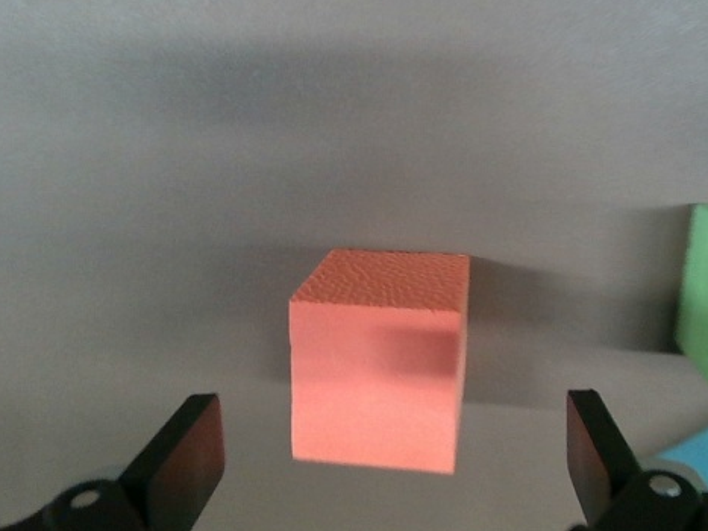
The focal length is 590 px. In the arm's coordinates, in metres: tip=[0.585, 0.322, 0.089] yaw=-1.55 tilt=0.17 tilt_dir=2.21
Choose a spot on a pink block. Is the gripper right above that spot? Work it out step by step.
Pink block: at (378, 317)
Going straight down, the gripper lands at: (409, 361)
Offset right in the picture ≈ -0.010 m
Offset up in the picture ≈ 0.013 m
Picture right, in the arm's axes = (cos(yaw), sin(yaw)) = (cos(-1.55), sin(-1.55)) = (0.021, -1.000)
Picture up, in the arm's axes = (-sin(yaw), cos(yaw)) = (1.000, 0.021)
Move = offset right × picture right + offset up × picture up = -0.010 × (0.021, -1.000) + 0.013 × (1.000, 0.021) = (0.013, 0.010) m
Target = tip + move = (0.585, 0.322) + (0.013, 0.010) = (0.598, 0.332) m
Length of the move = √(0.013² + 0.010²) = 0.016 m
Lined up (within 0.02 m)? 0.016 < 0.02, so yes
